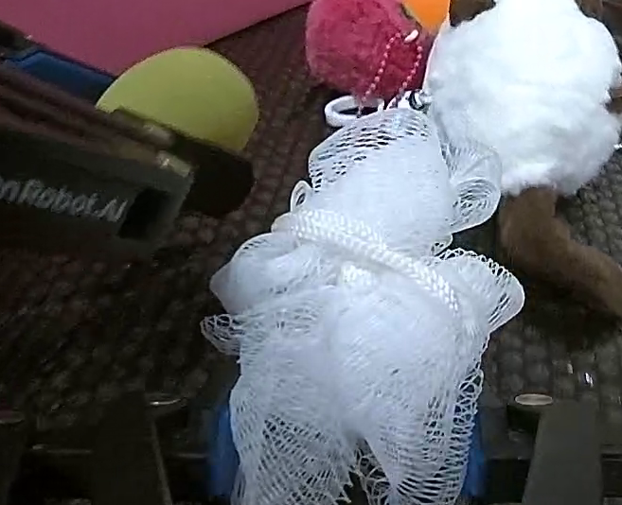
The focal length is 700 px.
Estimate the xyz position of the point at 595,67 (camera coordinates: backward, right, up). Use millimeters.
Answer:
(-218, 95, 61)

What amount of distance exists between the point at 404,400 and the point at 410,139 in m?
0.06

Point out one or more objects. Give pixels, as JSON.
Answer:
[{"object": "white mesh bath pouf", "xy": [356, 305]}]

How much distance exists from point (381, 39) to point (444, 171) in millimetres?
140

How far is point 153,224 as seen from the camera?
0.12 meters

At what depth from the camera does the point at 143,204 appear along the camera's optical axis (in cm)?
12.2

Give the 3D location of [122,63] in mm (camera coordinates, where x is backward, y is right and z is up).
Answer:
(-293, -83, 81)

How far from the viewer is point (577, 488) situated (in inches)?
2.80

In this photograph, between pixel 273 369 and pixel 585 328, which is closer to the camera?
pixel 273 369

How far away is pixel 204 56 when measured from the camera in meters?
0.19

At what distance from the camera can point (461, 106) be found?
9.06 inches

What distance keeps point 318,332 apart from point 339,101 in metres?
0.18

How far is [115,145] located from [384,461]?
0.07 metres

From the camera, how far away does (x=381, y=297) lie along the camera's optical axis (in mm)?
121

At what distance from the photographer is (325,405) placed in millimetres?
114

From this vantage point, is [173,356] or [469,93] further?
[469,93]

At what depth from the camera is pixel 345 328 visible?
118 millimetres

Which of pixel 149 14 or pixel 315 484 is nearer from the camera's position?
pixel 315 484
